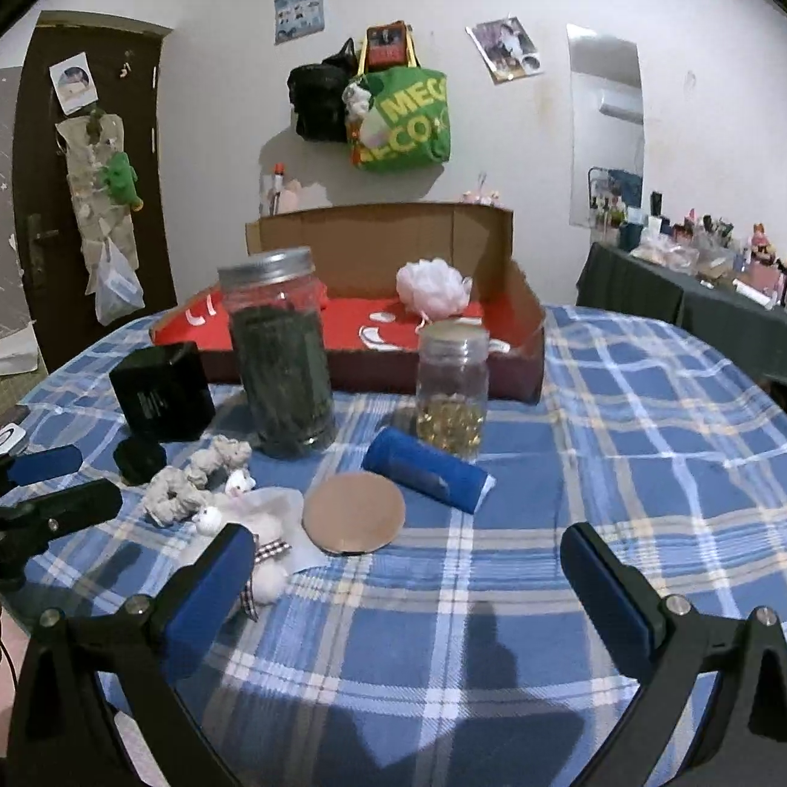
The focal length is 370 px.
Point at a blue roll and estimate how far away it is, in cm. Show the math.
Location: (399, 457)
Edge pixels: (420, 492), (438, 449)
Size in pixels = √((438 − 420)² + (492 − 449)²) = 47 px
Physical size ≈ 2.6 cm
Depth = focal length × physical size ÷ size in pixels = 370 × 2.6 ÷ 47 = 20.5 cm
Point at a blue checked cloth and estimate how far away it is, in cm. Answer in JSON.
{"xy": [443, 657], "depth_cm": 12.8}
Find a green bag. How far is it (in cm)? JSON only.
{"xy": [403, 132], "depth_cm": 91.4}
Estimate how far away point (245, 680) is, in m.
0.115
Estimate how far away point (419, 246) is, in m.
0.459
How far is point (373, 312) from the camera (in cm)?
46.0
